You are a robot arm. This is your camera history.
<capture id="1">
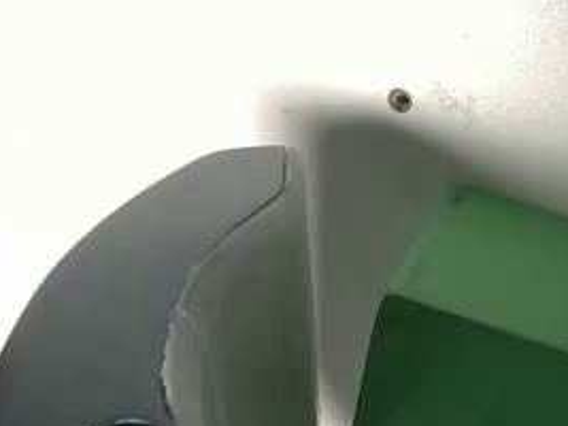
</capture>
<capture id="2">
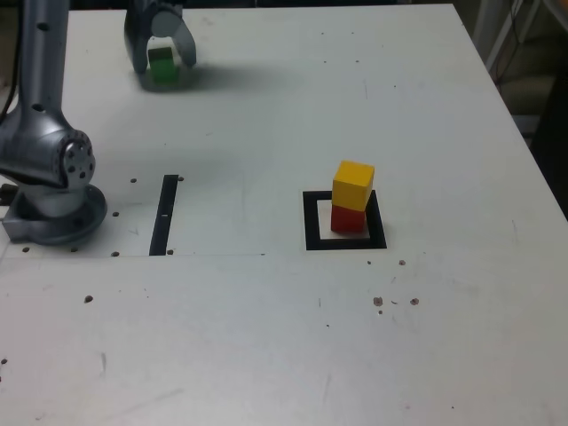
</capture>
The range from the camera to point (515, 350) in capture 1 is 11.9 centimetres.
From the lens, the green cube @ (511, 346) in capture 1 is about 11.9 centimetres away.
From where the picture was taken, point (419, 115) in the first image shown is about 15.3 centimetres away.
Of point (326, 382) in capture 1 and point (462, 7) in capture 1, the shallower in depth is point (462, 7) in capture 1.
